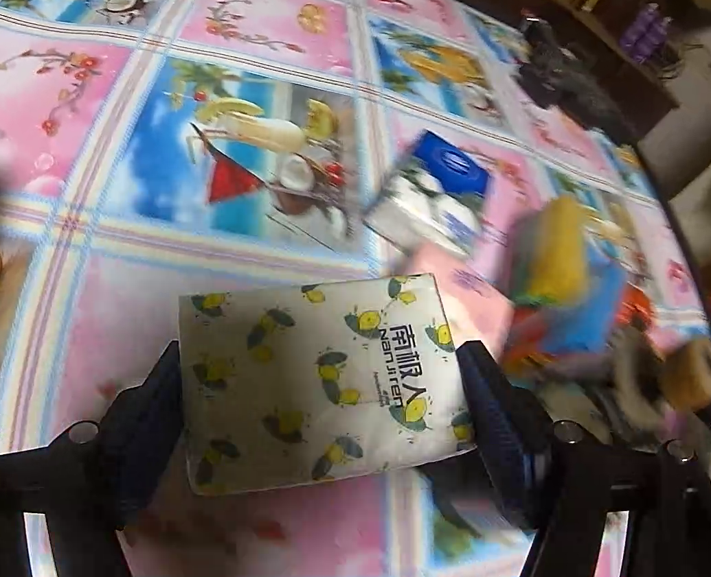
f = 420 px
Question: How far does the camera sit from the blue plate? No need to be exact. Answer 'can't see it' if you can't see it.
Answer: can't see it

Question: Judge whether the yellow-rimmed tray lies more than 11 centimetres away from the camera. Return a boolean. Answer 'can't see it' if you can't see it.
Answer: can't see it

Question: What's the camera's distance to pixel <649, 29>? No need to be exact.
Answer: ~98 centimetres

